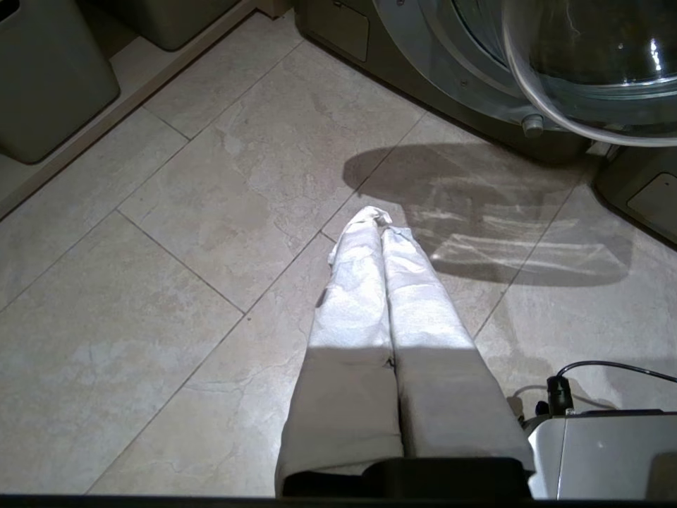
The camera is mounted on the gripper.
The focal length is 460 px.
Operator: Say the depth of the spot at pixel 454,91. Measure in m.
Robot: 0.554 m.
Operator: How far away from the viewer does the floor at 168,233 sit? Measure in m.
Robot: 0.864 m.
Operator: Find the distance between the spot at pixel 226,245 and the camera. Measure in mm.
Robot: 859 mm.
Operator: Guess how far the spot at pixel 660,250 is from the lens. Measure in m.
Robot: 0.869 m.
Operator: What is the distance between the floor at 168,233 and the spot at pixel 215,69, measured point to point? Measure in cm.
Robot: 41.5 cm.
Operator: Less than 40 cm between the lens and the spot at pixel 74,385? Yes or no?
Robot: No.
